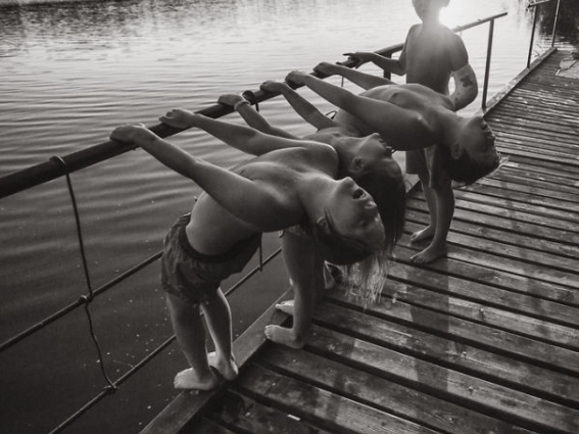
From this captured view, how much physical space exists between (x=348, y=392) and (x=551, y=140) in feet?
13.7

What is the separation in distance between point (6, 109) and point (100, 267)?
23.7 ft

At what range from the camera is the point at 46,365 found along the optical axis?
4.23 meters

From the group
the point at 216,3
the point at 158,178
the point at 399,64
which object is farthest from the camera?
the point at 216,3

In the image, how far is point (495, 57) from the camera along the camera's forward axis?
1527cm

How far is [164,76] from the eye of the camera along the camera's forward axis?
13347mm

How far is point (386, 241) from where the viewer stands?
5.67 feet

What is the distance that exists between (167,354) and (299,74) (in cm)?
300

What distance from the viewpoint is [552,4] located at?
2004 cm

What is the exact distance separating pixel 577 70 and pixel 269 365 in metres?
8.63

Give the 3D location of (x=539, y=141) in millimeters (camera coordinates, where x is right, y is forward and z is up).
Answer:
(2701, 4875, 816)

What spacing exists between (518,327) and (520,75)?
6.76 meters

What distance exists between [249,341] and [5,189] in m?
1.32

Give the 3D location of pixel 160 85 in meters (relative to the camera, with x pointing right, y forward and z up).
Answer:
(-3.22, 12.31, 3.34)

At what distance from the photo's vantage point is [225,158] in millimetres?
7900

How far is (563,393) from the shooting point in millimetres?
1927

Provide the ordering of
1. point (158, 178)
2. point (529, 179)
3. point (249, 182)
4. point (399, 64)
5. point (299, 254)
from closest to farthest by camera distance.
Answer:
point (249, 182)
point (299, 254)
point (399, 64)
point (529, 179)
point (158, 178)

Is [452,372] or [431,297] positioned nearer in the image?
[452,372]

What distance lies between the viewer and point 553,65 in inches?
341

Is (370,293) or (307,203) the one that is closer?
(307,203)

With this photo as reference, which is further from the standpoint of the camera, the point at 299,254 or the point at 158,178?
the point at 158,178

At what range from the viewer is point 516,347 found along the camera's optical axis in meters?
2.19

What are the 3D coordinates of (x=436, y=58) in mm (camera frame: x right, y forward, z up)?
(868, 2707, 932)
